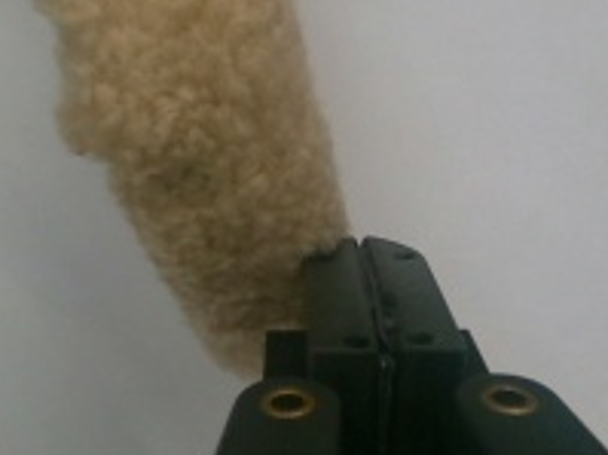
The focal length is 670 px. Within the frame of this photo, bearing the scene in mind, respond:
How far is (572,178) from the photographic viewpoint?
22.6 cm

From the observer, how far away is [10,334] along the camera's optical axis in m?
0.165

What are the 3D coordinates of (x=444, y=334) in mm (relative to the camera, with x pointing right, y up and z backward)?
(18, -14, -84)

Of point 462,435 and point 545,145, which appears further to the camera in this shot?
point 545,145

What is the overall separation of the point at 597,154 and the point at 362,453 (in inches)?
7.45

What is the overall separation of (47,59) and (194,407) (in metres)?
0.125

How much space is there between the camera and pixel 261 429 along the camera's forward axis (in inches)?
2.65

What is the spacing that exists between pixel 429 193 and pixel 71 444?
12.7 cm

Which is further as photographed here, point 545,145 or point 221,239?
point 545,145

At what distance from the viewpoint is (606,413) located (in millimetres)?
181

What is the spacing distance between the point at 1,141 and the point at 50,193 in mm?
24

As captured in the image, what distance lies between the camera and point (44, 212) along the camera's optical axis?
0.185m

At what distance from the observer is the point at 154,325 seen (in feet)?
0.566

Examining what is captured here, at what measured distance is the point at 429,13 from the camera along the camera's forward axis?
0.852 ft

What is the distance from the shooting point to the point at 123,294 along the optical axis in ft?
0.576

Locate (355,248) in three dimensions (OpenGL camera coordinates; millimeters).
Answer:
(10, -4, -124)

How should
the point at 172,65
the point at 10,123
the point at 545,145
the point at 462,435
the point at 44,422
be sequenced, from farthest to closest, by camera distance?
the point at 545,145 > the point at 10,123 > the point at 44,422 > the point at 172,65 > the point at 462,435

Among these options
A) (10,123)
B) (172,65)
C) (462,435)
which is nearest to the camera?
(462,435)

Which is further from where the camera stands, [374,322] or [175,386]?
[175,386]

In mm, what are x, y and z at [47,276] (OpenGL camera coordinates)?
(-68, -13, -175)

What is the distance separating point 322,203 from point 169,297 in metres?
0.073

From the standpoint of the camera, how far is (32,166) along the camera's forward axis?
7.56 inches
